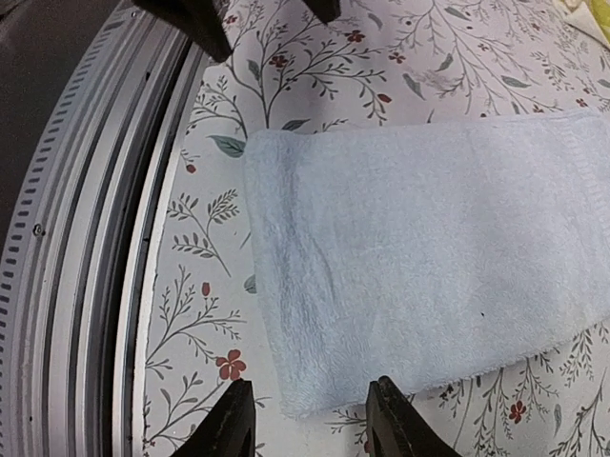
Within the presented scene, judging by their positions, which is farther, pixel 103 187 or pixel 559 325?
pixel 103 187

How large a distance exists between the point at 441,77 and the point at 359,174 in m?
0.130

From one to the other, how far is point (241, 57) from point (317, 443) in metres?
0.300

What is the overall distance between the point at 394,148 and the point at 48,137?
1.044 feet

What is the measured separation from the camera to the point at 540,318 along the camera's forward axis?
0.167 metres

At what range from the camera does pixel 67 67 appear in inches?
11.05

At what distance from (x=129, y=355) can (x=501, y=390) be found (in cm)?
25.2

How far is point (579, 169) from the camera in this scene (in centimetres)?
20.7

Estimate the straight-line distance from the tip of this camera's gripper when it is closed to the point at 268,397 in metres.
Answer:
0.091

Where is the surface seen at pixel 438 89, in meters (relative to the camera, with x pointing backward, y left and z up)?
(-0.239, -0.110, 0.114)

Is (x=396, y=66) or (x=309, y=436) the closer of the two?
(x=309, y=436)

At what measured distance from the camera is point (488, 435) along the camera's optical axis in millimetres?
151

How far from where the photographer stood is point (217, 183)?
0.708ft

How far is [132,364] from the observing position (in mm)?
195

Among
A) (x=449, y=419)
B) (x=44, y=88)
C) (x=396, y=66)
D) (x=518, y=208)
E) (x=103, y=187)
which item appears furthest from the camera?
(x=44, y=88)

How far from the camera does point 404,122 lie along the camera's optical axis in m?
0.228

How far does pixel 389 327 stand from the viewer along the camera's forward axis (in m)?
0.170

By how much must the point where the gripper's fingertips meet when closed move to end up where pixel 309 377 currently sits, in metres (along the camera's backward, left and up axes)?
(-0.068, 0.000, -0.029)

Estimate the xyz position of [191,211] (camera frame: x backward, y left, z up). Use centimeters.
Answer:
(-20.9, 7.8, 1.0)

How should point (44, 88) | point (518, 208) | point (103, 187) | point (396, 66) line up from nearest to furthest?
point (518, 208), point (103, 187), point (396, 66), point (44, 88)

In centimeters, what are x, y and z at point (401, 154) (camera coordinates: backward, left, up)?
(-21.1, -6.5, 4.9)

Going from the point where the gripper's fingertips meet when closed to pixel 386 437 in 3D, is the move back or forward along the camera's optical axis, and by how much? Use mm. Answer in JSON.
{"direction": "back", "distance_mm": 17}

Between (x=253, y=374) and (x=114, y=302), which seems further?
(x=114, y=302)

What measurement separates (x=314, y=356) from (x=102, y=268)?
0.525ft

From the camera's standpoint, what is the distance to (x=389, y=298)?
0.583 feet

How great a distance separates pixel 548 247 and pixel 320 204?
0.163m

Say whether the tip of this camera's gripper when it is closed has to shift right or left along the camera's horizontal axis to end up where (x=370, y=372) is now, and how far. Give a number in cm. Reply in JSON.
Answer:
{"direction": "right", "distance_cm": 3.3}
